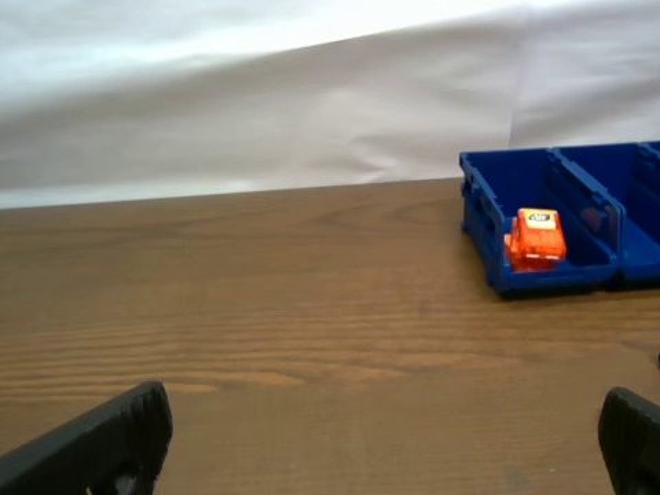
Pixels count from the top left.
left or right for the orange candy near (532, 241)
Right

Tell me whether the jaws would still fall short of the orange candy near (532, 241) once pushed 20 inches along their axis. (yes/no)
No

